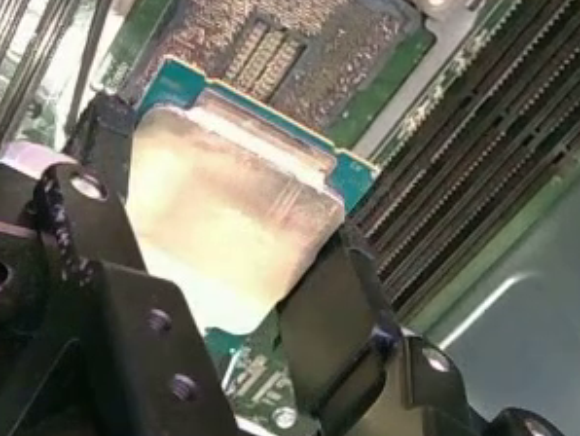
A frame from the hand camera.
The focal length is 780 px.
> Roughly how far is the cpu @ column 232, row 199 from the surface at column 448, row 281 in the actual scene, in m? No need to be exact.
0.11
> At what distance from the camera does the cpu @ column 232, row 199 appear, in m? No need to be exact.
0.14
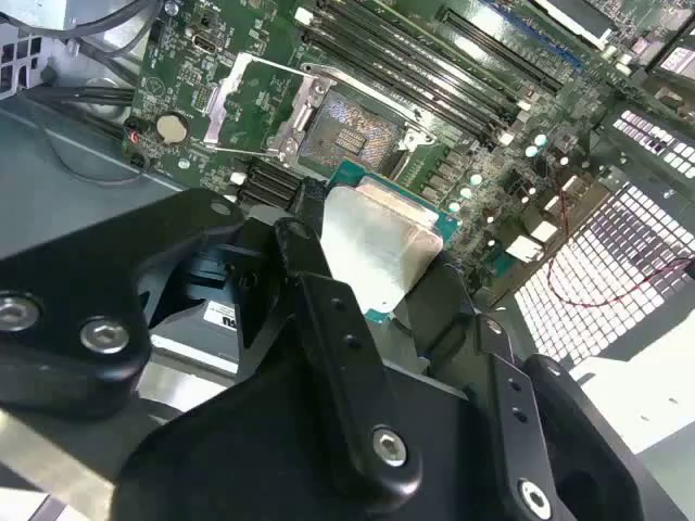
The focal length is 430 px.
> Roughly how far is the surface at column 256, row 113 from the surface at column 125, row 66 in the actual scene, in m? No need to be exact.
0.10
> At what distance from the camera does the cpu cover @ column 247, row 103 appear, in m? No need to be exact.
0.29
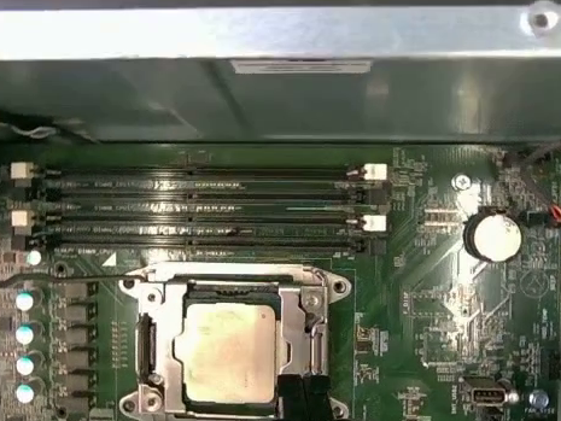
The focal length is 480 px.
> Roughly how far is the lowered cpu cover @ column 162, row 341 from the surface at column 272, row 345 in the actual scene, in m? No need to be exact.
0.05
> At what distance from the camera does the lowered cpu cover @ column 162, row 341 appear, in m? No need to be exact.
0.21
